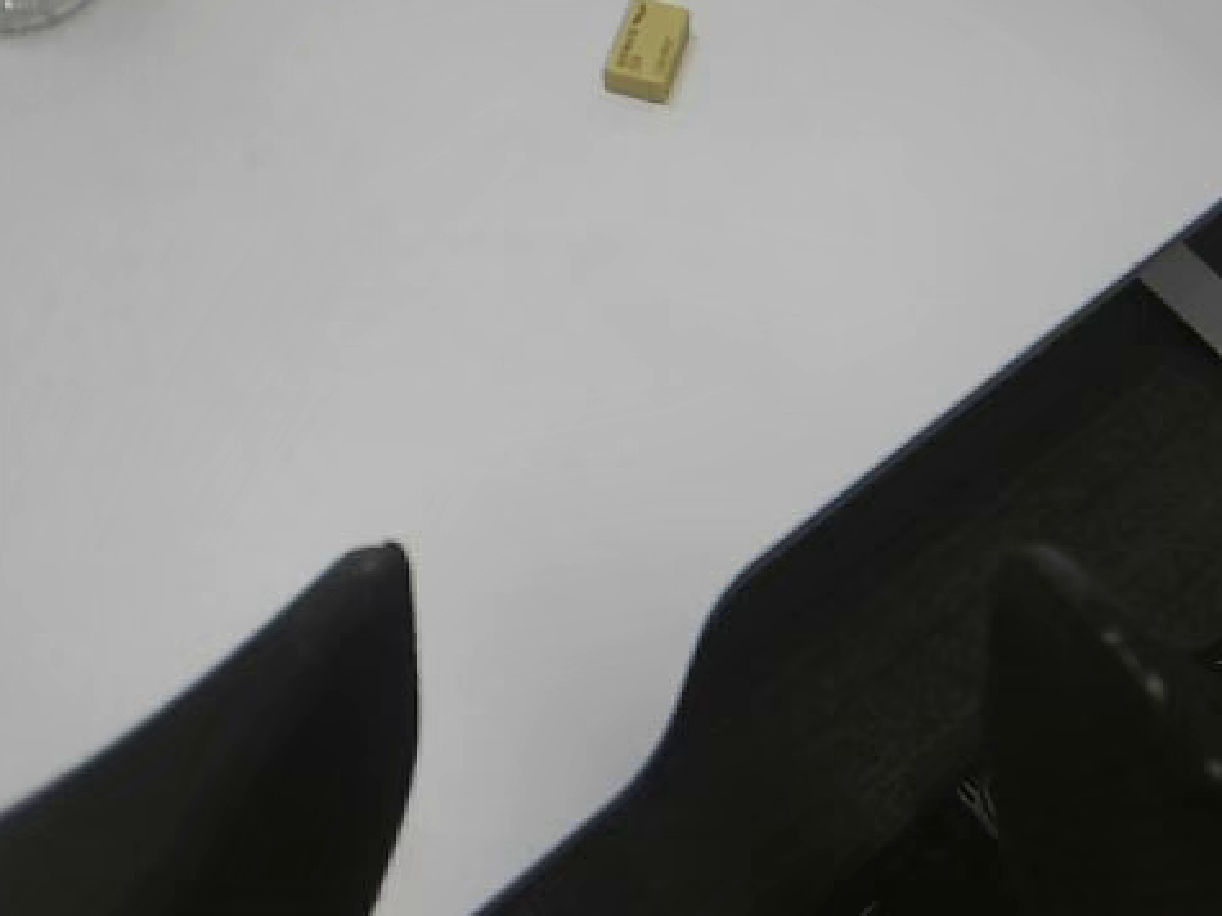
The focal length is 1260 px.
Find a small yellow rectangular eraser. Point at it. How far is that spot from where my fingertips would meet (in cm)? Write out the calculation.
Where the fingertips would meet: at (694, 637), depth: about 12.0 cm
Small yellow rectangular eraser: at (654, 34), depth: about 40.4 cm
Forward = object depth - fingertip depth = 40.4 - 12.0 = 28.4 cm
Right of the fingertips: about -0.7 cm
Down from the fingertips: about -11.8 cm
Total distance = sqrt(forward^2 + right^2 + down^2) = sqrt(28.4^2 + (-0.7)^2 + (-11.8)^2) = 30.8 cm
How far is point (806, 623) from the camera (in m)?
1.034
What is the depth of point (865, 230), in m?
0.383
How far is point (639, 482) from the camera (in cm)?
34.2
